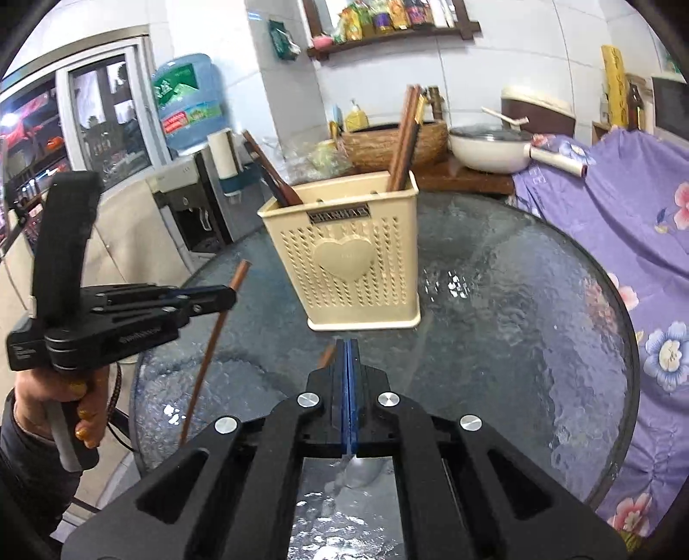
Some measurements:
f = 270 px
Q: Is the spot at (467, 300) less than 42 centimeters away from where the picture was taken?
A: Yes
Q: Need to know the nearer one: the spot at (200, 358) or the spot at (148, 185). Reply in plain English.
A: The spot at (200, 358), I think.
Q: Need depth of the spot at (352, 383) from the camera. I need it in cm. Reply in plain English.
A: Looks like 9.0 centimeters.
